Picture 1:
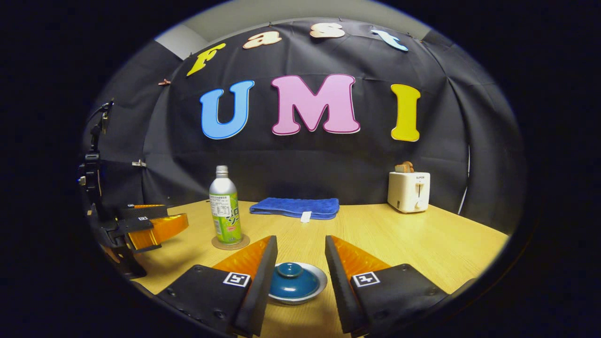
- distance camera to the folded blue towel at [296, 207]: 625 mm.
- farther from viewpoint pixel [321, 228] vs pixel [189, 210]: Pixel [189, 210].
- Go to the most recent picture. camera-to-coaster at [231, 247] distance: 282 mm.
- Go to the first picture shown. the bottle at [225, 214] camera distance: 293 mm.
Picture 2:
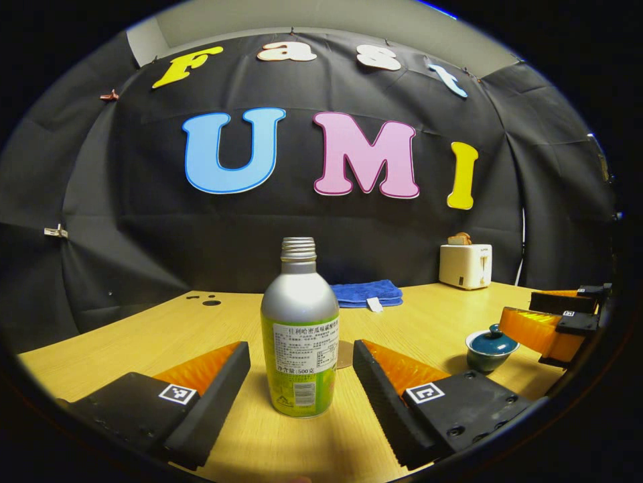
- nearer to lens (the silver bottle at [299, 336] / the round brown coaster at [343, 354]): The silver bottle.
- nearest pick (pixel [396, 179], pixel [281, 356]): Pixel [281, 356].
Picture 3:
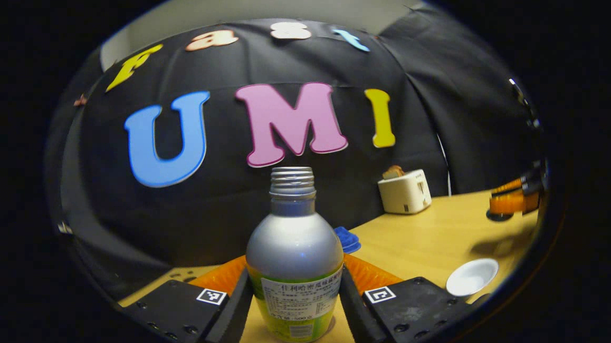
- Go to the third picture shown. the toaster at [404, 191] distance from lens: 458 mm.
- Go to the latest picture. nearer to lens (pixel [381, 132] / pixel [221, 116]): Pixel [221, 116].
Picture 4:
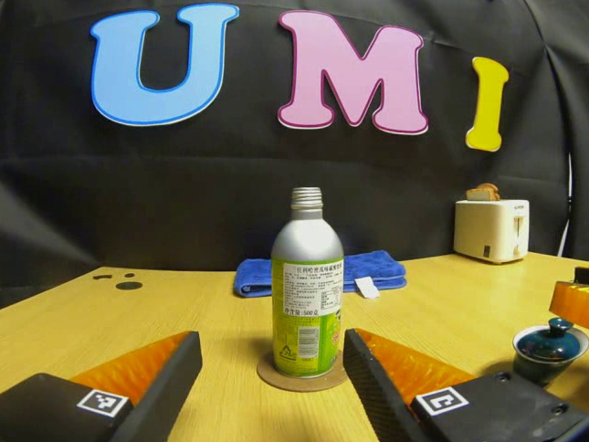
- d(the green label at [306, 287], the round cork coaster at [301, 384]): 118 mm.
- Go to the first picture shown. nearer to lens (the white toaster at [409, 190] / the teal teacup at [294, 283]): The teal teacup.
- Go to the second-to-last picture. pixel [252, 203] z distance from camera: 410 mm.
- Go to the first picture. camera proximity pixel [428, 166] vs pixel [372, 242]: Pixel [372, 242].
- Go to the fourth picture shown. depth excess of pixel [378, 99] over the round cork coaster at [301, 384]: 326 mm.
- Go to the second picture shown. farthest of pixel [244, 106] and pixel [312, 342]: Pixel [244, 106].
